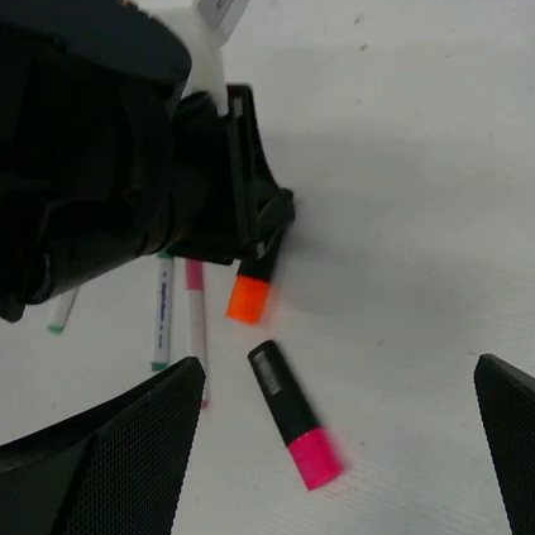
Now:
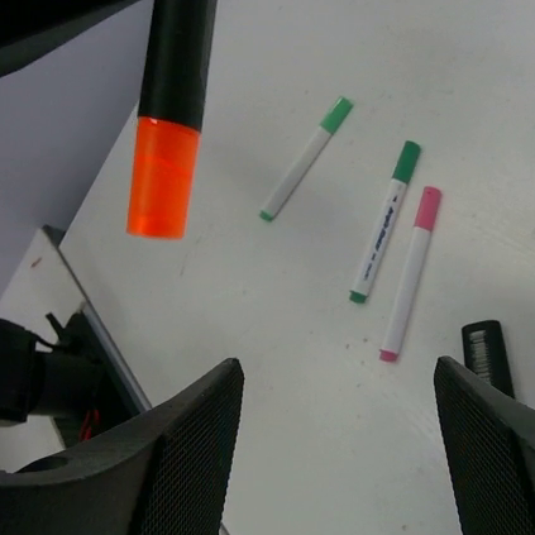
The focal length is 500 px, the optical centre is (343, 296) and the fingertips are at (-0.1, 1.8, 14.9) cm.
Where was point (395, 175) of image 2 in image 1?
[158, 255]
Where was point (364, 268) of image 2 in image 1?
[156, 340]
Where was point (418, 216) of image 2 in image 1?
[187, 282]
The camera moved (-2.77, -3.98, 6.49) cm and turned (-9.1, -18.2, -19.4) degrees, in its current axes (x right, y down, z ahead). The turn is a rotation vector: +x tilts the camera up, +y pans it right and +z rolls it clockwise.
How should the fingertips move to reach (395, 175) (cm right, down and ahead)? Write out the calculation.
Match in image 1: (158, 255)
Lens distortion: small
Corrected for the turn = (158, 255) rotated by (9.1, 18.2, 19.4) degrees = (355, 147)
Shift in x = 355 - 395 = -40 px
Pixels from centre = 355 - 343 = 12 px
Depth = (focal length × move right - pixels from centre × move ahead) / shift = (500 × (-2.77) - 12 × 6.49) / (-40) = (-1385 - 77.88) / (-40) = -1462.88 / (-40) = 36.6 cm
Right of the camera = (x - centre x) × depth / focal length = (395 - 343) × 36.6 / 500 = 3.8 cm
Down from the camera = (y - centre y) × depth / focal length = (175 - 296) × 36.6 / 500 = -8.9 cm
Offset = (right, down, depth) - fingertips = (3.8, -8.9, 36.6) - (-0.1, 1.8, 14.9) = (3.9, -10.7, 21.7) cm
Between the fingers? no
